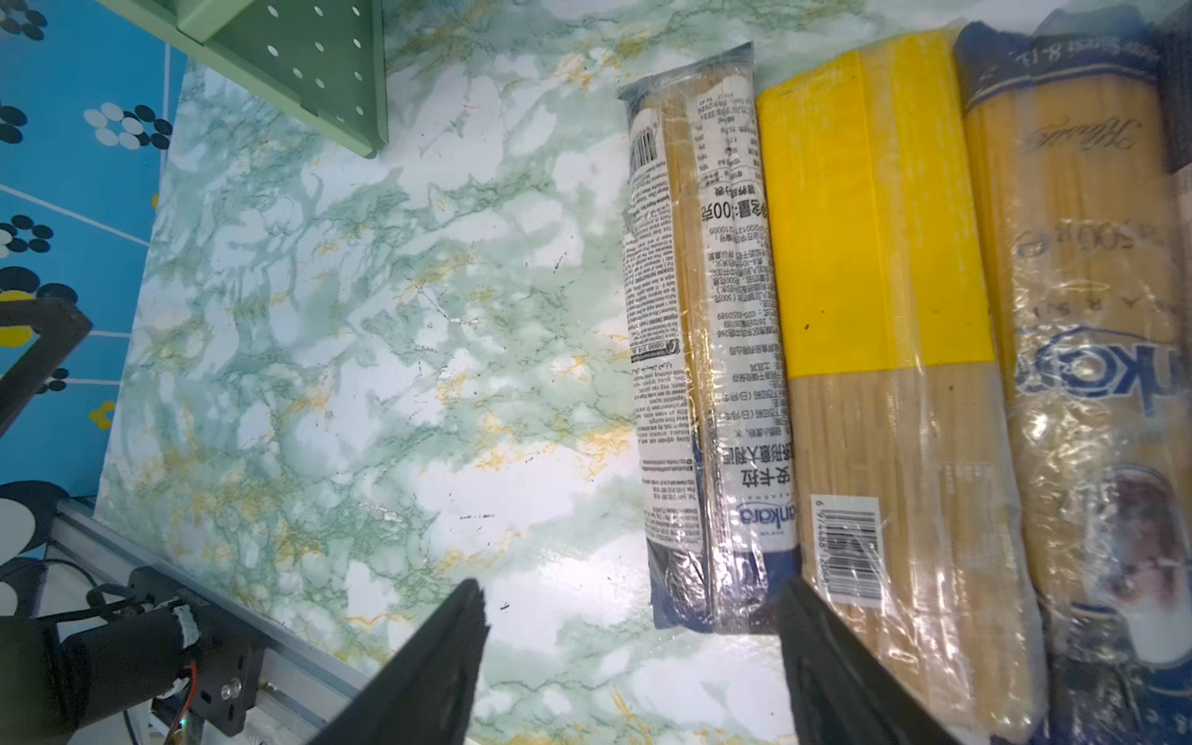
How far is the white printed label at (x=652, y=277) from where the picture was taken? about 20.8 centimetres
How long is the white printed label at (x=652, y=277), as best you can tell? about 20.9 centimetres
